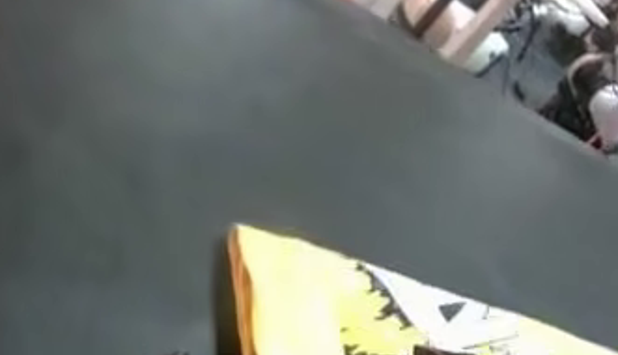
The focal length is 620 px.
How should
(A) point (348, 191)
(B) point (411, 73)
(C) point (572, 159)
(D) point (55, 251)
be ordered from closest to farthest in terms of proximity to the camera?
(D) point (55, 251)
(A) point (348, 191)
(B) point (411, 73)
(C) point (572, 159)

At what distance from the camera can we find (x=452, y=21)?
9.687 ft

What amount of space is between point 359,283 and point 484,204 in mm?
215

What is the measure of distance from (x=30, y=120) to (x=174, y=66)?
0.113m

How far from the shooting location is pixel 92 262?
24.9 centimetres

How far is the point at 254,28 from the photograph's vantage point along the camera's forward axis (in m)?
0.464

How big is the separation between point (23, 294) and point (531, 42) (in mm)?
4519

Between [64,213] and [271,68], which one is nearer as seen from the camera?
[64,213]

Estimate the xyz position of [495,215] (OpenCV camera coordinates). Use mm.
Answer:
(151, 32, 504)

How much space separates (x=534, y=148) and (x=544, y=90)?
3503mm

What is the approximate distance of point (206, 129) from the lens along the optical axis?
0.353 metres

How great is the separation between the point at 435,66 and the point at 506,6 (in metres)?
1.123

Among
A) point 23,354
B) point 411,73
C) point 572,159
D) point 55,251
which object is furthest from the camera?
point 572,159

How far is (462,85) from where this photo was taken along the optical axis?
0.653 meters

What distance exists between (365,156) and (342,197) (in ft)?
0.194

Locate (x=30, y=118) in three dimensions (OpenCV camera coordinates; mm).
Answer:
(-129, -27, 279)

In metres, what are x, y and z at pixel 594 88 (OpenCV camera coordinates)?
(1.028, -0.316, 2.278)

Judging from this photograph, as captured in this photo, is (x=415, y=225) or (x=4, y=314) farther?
(x=415, y=225)

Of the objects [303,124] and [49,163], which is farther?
[303,124]

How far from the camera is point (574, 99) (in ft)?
7.935

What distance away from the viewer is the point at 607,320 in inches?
19.95

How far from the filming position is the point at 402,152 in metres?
0.480

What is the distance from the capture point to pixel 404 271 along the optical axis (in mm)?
379
